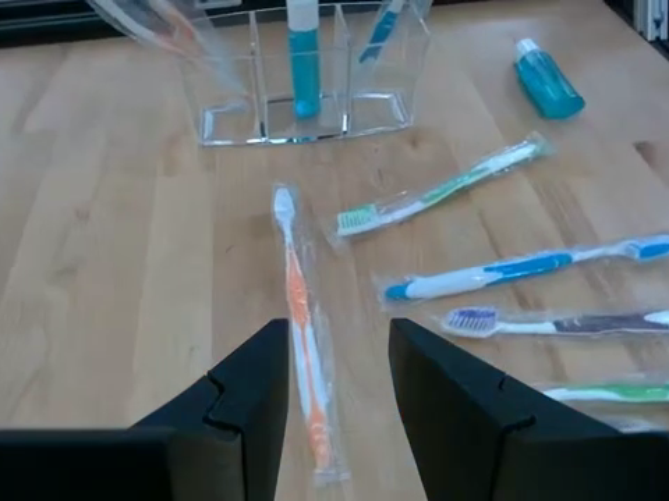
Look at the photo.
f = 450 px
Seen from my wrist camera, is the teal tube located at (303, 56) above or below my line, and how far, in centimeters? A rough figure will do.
8 up
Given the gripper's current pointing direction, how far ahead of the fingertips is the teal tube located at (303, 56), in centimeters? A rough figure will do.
28
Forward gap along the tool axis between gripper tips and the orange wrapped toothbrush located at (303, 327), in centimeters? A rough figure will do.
14
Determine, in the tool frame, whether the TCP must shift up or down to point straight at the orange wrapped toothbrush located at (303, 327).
down
